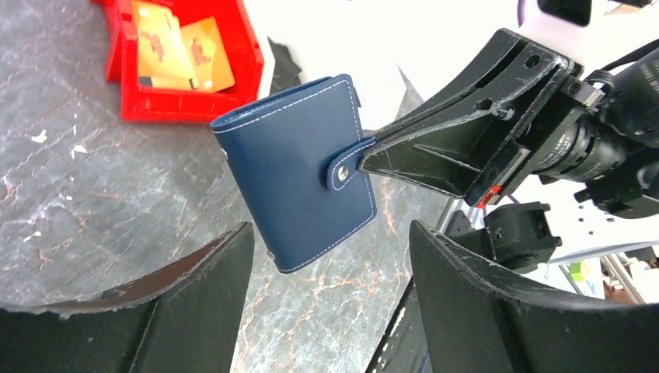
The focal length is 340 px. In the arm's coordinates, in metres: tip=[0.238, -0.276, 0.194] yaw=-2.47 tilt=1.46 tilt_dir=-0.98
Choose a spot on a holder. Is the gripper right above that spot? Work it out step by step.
Holder: pixel (299, 166)
Spot straight below the gripper: (199, 305)
Error right in the image ≈ -0.006 m, ignoring height (the point only appears right of the landing spot because of the viewpoint)
Error up in the image ≈ 0.042 m
Image right, in the arm's axes = (cos(yaw), sin(yaw)) = (cos(-2.47), sin(-2.47)) = (-0.783, -0.622)
Image up, in the arm's axes = (-sin(yaw), cos(yaw)) = (0.622, -0.783)
Move = error right × image right + error up × image up = -0.006 × (-0.783, -0.622) + 0.042 × (0.622, -0.783) = (0.031, -0.029) m
Target = tip + move = (0.238, -0.276) + (0.031, -0.029) = (0.269, -0.305) m
Length of the move = √(0.031² + (-0.029)²) = 0.042 m
Lined up (within 0.02 m)? 0.042 ≥ 0.02, so no
